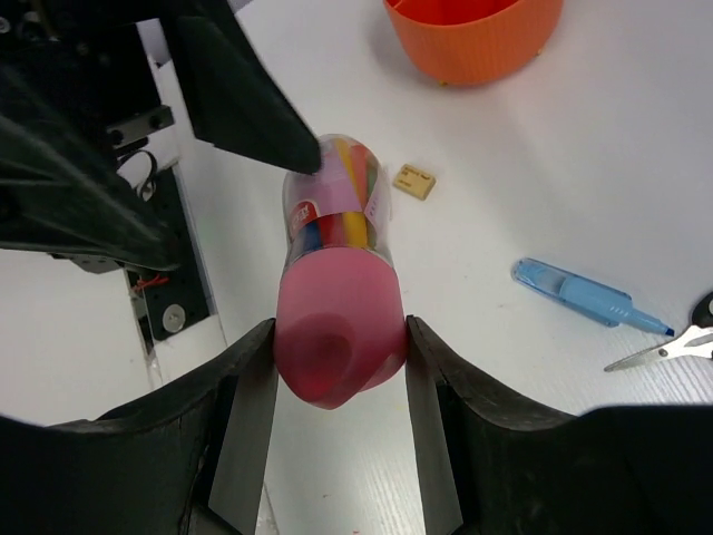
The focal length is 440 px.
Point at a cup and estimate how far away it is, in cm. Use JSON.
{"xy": [474, 38], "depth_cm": 33.6}
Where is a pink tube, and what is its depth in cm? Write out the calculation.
Location: (335, 280)
Edges: (283, 272), (396, 272)
Apparent size = 396 - 283 = 113 px
Physical size ≈ 3.7 cm
Distance = focal length · physical size / apparent size = 440 · 3.7 / 113 = 14.4 cm
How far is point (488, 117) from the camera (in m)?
0.396
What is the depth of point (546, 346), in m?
0.338
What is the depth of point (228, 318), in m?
0.451
